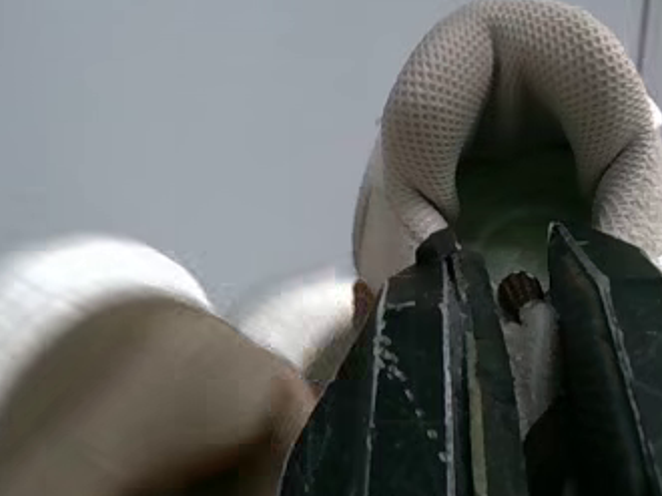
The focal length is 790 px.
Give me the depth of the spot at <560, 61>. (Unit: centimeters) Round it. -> ~10 cm.
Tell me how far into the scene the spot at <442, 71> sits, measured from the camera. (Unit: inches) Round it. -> ~4 in.
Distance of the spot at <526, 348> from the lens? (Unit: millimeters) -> ~80 mm.
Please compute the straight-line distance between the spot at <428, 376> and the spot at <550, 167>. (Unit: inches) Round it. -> ~2 in.
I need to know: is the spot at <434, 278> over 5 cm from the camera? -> Yes.
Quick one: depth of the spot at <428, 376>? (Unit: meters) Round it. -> ~0.07 m.
